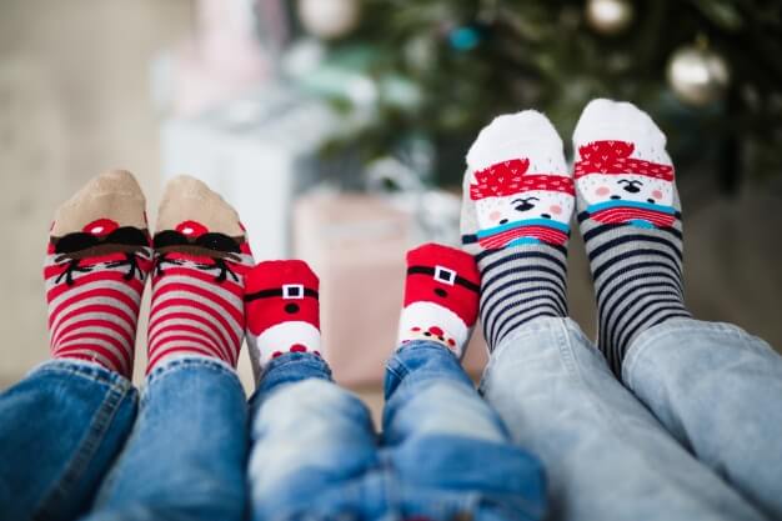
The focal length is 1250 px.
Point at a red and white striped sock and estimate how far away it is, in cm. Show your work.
Pixel: (99, 272)
Edges: (89, 360), (109, 173)
Apparent size = sqrt((109 - 89)^2 + (360 - 173)^2) = 188 px
Physical size ≈ 16.2 cm
Distance from the camera = focal length * physical size / apparent size = 1250 * 16.2 / 188 = 107.7 cm
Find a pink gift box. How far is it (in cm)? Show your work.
Pixel: (359, 280)
Edges: (331, 195), (381, 380)
Apparent size = sqrt((381 - 331)^2 + (380 - 195)^2) = 192 px
Physical size ≈ 24.7 cm
Distance from the camera = focal length * physical size / apparent size = 1250 * 24.7 / 192 = 160.8 cm
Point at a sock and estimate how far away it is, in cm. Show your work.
Pixel: (628, 223)
Edges: (616, 103), (618, 375)
Apparent size = sqrt((618 - 616)^2 + (375 - 103)^2) = 272 px
Physical size ≈ 24.3 cm
Distance from the camera = focal length * physical size / apparent size = 1250 * 24.3 / 272 = 111.7 cm
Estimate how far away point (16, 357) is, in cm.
169.0
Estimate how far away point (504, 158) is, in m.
1.159
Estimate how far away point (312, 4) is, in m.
1.842
